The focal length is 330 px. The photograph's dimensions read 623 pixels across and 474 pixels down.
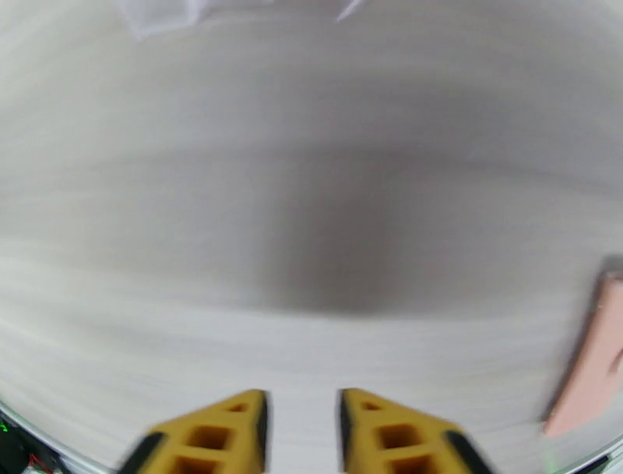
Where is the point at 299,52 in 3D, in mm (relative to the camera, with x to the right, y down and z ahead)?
(-4, -71, 109)

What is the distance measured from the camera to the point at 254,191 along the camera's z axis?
0.122 meters

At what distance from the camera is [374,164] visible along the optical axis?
117 millimetres

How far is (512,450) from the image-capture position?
0.146 meters

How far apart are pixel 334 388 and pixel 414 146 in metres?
0.109

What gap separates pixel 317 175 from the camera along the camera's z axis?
119 mm

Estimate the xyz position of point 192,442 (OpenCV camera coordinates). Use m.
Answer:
(-0.028, 0.047, 0.063)

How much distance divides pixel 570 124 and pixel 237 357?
0.187m

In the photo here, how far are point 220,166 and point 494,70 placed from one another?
11.8 centimetres

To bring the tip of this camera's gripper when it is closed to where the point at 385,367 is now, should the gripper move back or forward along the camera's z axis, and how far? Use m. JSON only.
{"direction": "forward", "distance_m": 0.045}

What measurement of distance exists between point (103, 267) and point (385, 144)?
13.9 cm

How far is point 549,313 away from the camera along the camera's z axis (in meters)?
0.124

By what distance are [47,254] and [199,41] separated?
0.459 feet

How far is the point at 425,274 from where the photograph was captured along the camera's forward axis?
12.4 centimetres

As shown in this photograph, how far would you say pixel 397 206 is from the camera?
0.392ft

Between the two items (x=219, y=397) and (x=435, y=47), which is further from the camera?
(x=219, y=397)

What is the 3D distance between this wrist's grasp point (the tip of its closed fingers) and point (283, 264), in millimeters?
57

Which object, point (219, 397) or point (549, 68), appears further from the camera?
point (219, 397)

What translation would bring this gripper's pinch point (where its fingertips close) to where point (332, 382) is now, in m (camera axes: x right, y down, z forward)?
(0.008, 0.015, 0.049)

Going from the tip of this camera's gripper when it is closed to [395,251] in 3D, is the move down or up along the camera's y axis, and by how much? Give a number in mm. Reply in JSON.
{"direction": "up", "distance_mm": 45}

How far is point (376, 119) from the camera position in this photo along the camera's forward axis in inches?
4.44

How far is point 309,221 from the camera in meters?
0.123

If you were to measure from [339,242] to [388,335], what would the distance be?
0.148 feet

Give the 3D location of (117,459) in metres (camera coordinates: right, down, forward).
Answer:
(-0.152, 0.172, 0.176)

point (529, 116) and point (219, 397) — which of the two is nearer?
point (529, 116)
